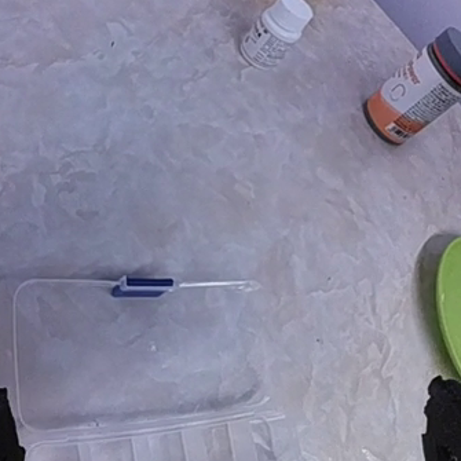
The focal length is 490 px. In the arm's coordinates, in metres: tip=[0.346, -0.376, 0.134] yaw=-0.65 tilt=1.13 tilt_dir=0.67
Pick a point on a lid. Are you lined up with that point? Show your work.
Lid: at (458, 55)
Spot straight below the gripper: (85, 443)
Offset right in the picture ~ 0.224 m
Offset up in the picture ~ 0.256 m
Picture right, in the arm's axes = (cos(yaw), sin(yaw)) = (cos(-0.65), sin(-0.65)) = (0.796, -0.605)
Picture up, in the arm's axes = (-sin(yaw), cos(yaw)) = (0.605, 0.796)
Move = offset right * picture right + offset up * picture up = 0.224 * (0.796, -0.605) + 0.256 * (0.605, 0.796) = (0.333, 0.068) m
New position = tip + move = (0.346, -0.376) + (0.333, 0.068) = (0.679, -0.308) m
Length of the move = sqrt(0.333**2 + 0.068**2) = 0.340 m
Lined up (within 0.02 m)? 0.340 >= 0.02, so no
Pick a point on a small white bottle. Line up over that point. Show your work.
Small white bottle: at (275, 30)
Spot straight below the gripper: (85, 443)
Offset right in the picture ~ 0.094 m
Offset up in the picture ~ 0.274 m
Picture right, in the arm's axes = (cos(yaw), sin(yaw)) = (cos(-0.65), sin(-0.65)) = (0.796, -0.605)
Picture up, in the arm's axes = (-sin(yaw), cos(yaw)) = (0.605, 0.796)
Move = offset right * picture right + offset up * picture up = 0.094 * (0.796, -0.605) + 0.274 * (0.605, 0.796) = (0.241, 0.161) m
New position = tip + move = (0.346, -0.376) + (0.241, 0.161) = (0.587, -0.215) m
Length of the move = sqrt(0.241**2 + 0.161**2) = 0.290 m
Already lined up (within 0.02 m)? 0.290 >= 0.02, so no
